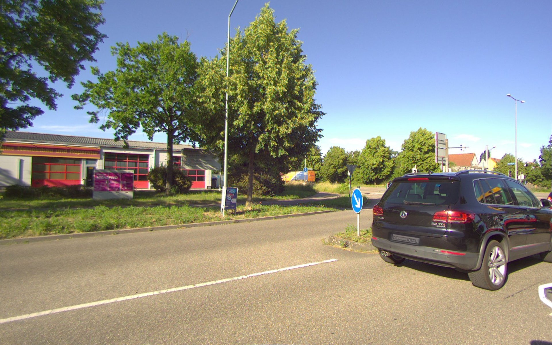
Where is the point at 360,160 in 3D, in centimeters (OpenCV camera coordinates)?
(2088, -335, 7205)

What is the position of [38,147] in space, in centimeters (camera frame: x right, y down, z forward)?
(-2056, -228, 2433)

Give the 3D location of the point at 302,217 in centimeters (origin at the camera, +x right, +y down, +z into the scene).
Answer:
(106, 176, 1217)

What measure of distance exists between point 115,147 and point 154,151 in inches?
141

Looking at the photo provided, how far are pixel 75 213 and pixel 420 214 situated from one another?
1093cm

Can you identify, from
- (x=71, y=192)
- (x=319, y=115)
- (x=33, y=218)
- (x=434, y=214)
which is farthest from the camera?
(x=71, y=192)

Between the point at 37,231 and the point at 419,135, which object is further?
the point at 419,135

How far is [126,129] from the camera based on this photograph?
20.1 meters

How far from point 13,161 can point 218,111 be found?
72.3ft

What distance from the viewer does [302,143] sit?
14.1 m

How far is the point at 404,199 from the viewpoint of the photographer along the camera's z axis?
14.5ft

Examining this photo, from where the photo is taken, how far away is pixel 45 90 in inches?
352

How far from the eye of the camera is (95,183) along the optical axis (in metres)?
15.8

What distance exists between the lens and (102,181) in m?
16.0

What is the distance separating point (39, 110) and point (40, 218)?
37.2 ft

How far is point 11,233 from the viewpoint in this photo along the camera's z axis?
24.6ft

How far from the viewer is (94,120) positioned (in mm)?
16442

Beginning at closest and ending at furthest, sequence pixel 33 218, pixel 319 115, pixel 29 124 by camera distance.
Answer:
pixel 33 218 < pixel 319 115 < pixel 29 124

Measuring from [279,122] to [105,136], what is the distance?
97.3 feet

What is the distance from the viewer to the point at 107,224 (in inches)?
347

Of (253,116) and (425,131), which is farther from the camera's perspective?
(425,131)

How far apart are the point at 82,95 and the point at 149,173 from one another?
5.89 m
